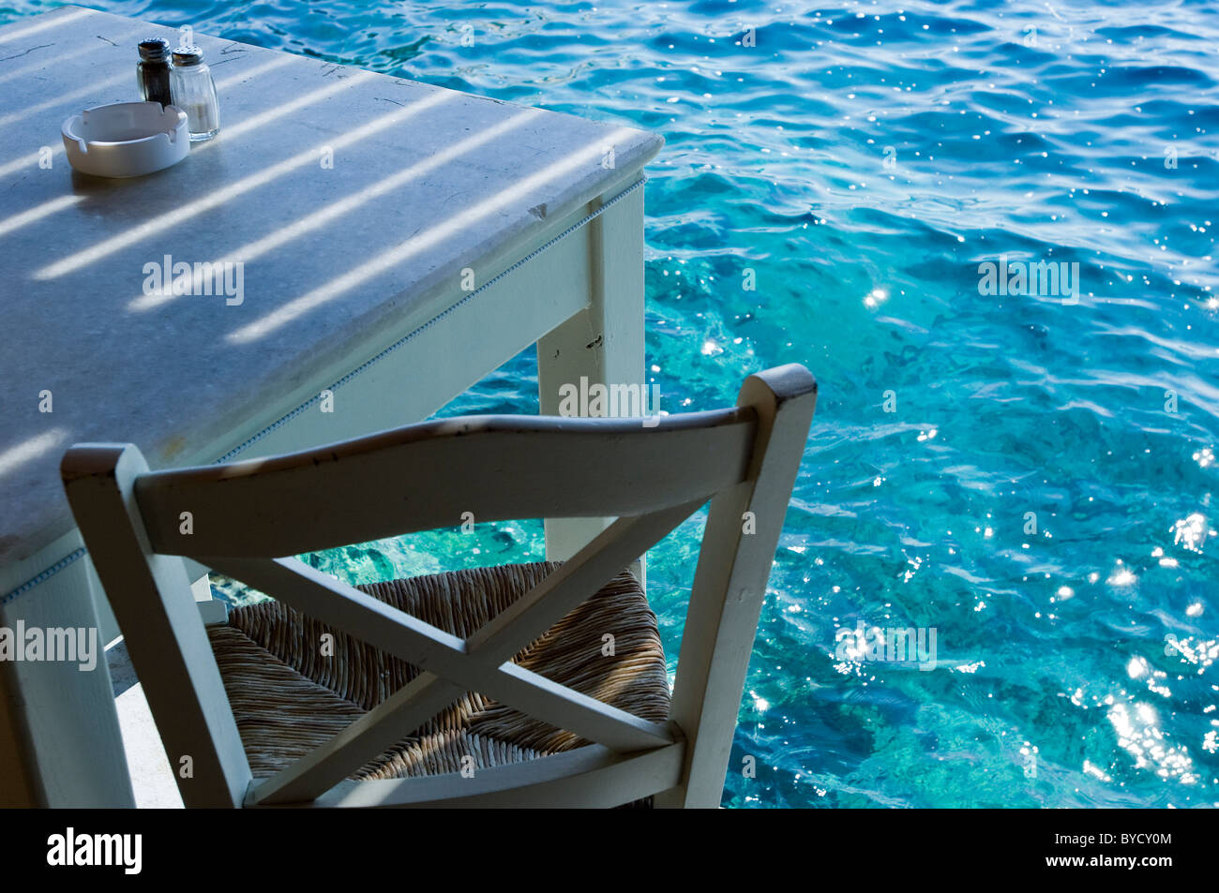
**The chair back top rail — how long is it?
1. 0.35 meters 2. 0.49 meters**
1

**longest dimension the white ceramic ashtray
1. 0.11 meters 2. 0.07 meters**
1

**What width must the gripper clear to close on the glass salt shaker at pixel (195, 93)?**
0.04 meters

